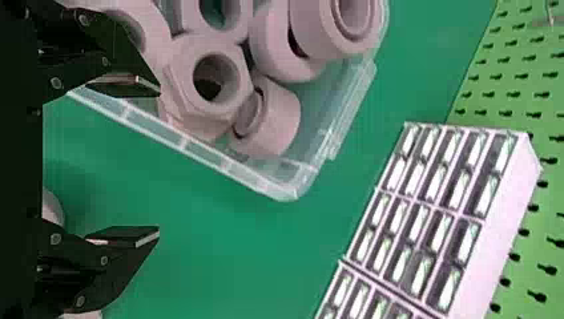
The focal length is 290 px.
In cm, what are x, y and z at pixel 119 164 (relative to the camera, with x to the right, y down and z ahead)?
(-19.5, 0.2, 34.0)

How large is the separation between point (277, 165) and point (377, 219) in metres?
0.31

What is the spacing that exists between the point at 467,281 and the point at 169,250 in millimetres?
445

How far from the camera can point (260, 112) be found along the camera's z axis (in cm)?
33.4

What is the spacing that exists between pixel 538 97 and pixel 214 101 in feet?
2.23

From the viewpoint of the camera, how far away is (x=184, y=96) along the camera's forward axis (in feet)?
0.88

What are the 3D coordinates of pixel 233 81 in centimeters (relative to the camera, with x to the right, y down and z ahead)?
(-5.3, -8.5, 30.4)

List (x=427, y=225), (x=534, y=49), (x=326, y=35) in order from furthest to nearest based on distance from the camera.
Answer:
(x=534, y=49), (x=427, y=225), (x=326, y=35)

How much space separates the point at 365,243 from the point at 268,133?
0.36m

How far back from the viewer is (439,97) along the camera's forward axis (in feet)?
2.29

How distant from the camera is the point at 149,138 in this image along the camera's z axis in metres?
0.35

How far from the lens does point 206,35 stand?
1.027ft

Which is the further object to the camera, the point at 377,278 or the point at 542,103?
the point at 542,103

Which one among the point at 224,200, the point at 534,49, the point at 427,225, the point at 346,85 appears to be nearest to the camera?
the point at 346,85

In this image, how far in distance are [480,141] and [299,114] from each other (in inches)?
14.03

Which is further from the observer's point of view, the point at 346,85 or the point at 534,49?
the point at 534,49

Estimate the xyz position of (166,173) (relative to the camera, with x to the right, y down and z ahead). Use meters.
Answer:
(-0.151, 0.015, 0.372)

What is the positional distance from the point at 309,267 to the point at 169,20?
464 millimetres

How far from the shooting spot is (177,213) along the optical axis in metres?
0.39

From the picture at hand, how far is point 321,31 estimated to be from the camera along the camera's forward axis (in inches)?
11.22

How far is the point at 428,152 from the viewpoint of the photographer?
1.817 feet

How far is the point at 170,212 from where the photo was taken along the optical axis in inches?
15.07

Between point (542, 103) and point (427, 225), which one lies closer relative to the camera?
point (427, 225)
